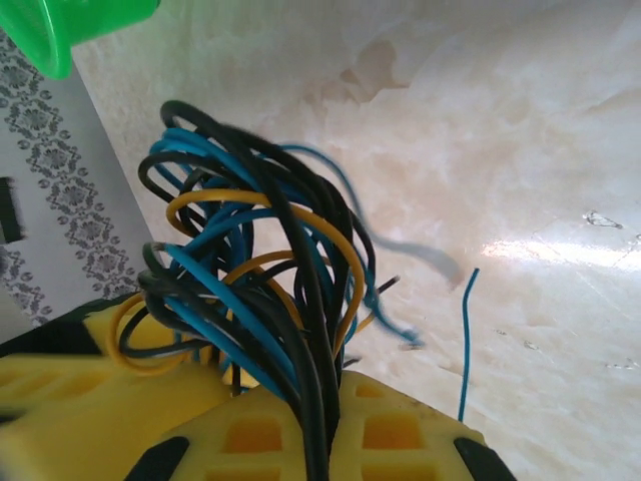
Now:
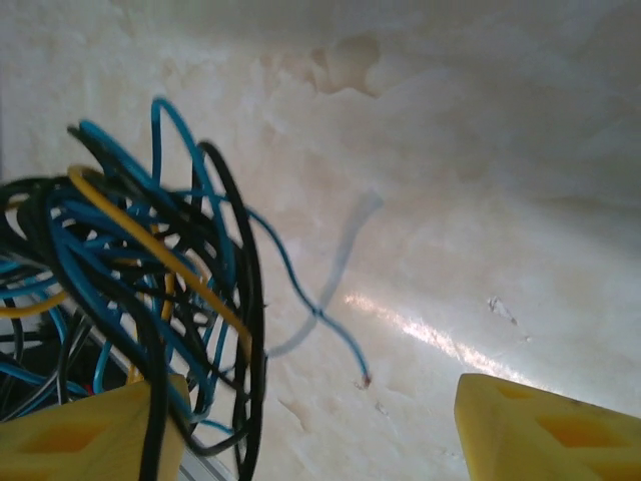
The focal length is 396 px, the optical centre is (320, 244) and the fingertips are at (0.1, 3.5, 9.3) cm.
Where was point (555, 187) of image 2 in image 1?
[602, 92]
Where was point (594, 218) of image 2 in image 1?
out of view
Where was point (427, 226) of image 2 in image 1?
[499, 175]
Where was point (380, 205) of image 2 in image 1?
[451, 174]
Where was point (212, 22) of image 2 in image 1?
[257, 87]
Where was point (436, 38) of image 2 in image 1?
[435, 14]
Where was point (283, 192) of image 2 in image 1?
[368, 195]
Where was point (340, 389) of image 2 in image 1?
[486, 340]
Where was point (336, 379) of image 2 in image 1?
[479, 332]
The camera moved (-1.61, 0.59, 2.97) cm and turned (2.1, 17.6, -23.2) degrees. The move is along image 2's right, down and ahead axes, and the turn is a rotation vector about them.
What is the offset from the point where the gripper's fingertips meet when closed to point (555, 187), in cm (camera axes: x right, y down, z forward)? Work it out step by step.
Match in image 1: (602, 92)
Lens distortion: small
With the camera's turn undone = (602, 92) rotated by (-2.1, -17.6, 23.2) degrees = (475, 211)
Parallax in x = 475 − 555 = -80 px
Pixels from centre = 475 − 320 = 155 px
Depth = (focal length × move right − pixels from centre × move ahead) / parallax = (396 × (-1.61) − 155 × 2.97) / (-80) = (-637.56 − 460.35) / (-80) = -1097.91 / (-80) = 13.7 cm
Right of the camera = (x − centre x) × depth / focal length = (555 − 320) × 13.7 / 396 = 8.1 cm
Down from the camera = (y − centre y) × depth / focal length = (187 − 244) × 13.7 / 396 = -2.0 cm
From the fingertips = (right, down, depth) − fingertips = (8.1, -2.0, 13.7) − (0.1, 3.5, 9.3) = (8.0, -5.5, 4.4) cm
Would the fingertips close on that exact spot? no
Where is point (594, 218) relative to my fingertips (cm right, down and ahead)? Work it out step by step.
Match in image 1: out of view, so can't triangulate
Depth by eye ≈ 13.4 cm
Right of the camera = (x − centre x) × depth / focal length = (594 − 320) × 13.4 / 396 = 9.3 cm
Down from the camera = (y − centre y) × depth / focal length = (218 − 244) × 13.4 / 396 = -0.9 cm
From the fingertips = (right, down, depth) − fingertips = (9.3, -0.9, 13.4) − (0.1, 3.5, 9.3) = (9.2, -4.4, 4.1) cm
Would the fingertips close on that exact spot? no
